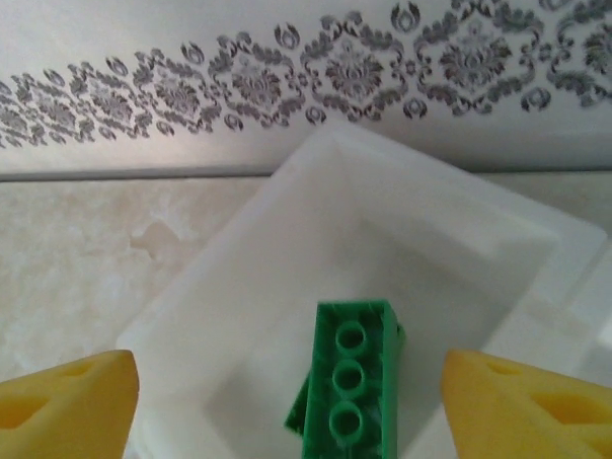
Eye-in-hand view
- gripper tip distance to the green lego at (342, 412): 7.4 centimetres
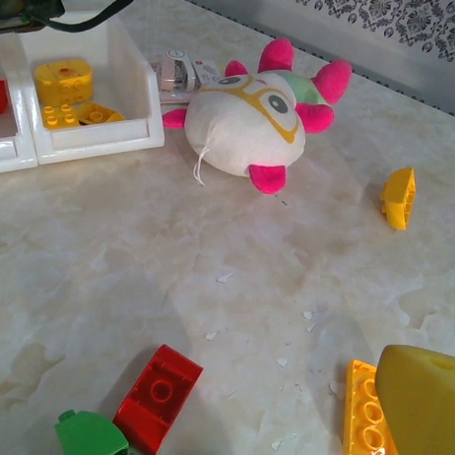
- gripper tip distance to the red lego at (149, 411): 15.9 centimetres
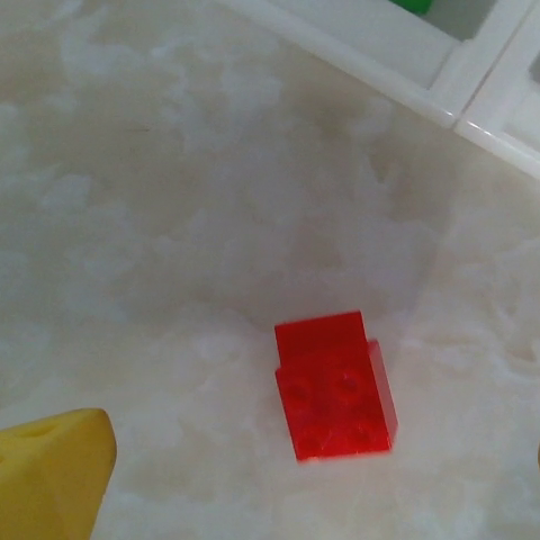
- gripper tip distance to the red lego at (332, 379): 4.4 centimetres
